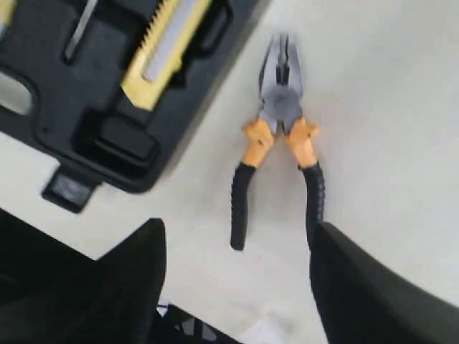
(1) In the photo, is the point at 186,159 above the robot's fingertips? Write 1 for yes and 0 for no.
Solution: 1
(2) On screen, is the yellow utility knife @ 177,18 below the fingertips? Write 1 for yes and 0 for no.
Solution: 0
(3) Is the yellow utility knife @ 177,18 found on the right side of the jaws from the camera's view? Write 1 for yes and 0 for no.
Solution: 0
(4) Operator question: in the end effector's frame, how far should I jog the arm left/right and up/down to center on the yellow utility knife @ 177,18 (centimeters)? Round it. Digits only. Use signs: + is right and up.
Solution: [-3, 8]
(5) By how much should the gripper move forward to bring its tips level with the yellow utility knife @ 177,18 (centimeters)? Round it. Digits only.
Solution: 11
